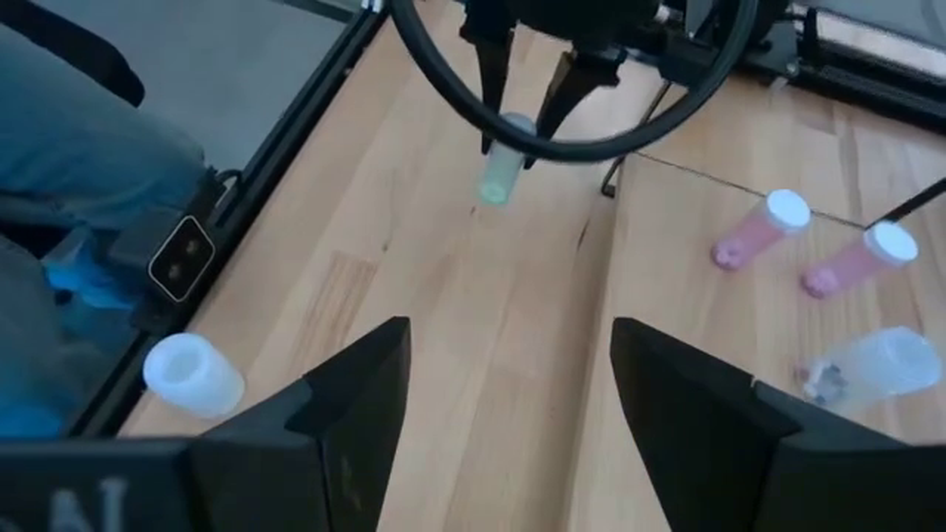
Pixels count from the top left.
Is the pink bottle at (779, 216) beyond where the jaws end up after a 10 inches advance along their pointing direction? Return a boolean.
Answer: False
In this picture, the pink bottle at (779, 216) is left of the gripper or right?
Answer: Right.
